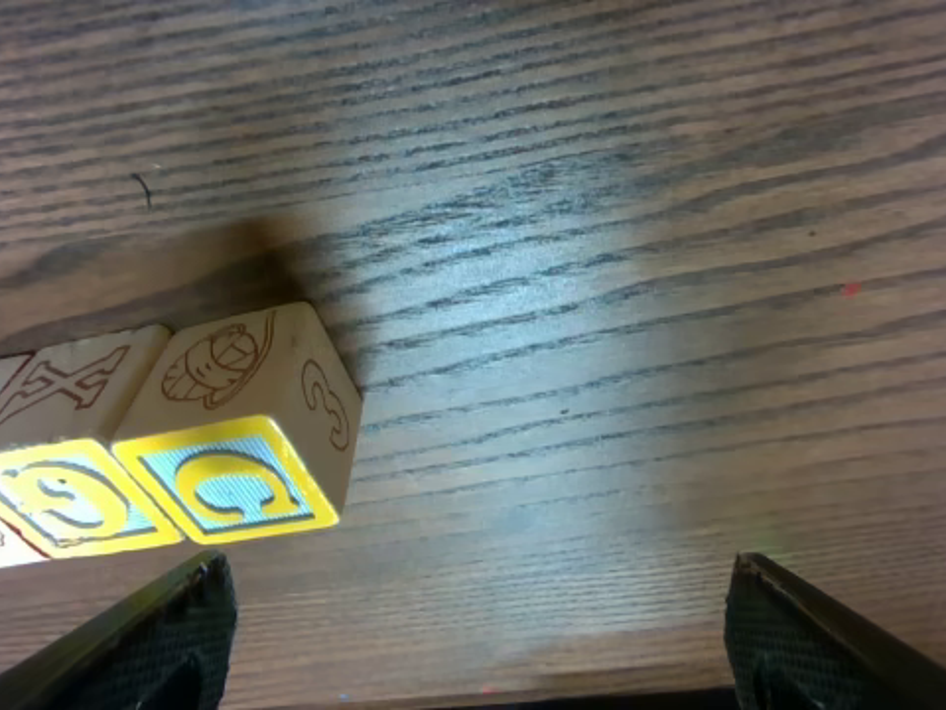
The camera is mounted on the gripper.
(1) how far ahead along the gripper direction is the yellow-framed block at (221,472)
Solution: around 0.6 inches
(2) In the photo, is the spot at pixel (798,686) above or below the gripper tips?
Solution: below
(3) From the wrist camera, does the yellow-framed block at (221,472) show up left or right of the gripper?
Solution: left
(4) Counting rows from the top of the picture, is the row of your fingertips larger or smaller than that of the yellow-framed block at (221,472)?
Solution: larger
